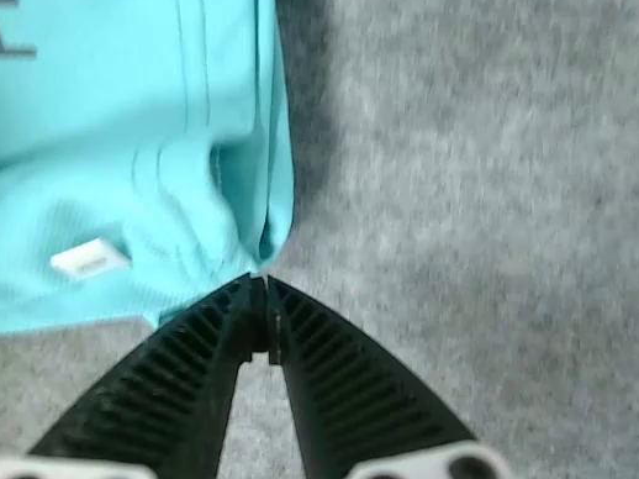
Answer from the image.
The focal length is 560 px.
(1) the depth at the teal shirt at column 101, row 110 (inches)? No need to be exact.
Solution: Approximately 6 inches
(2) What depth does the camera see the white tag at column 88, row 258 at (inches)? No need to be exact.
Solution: Approximately 7 inches
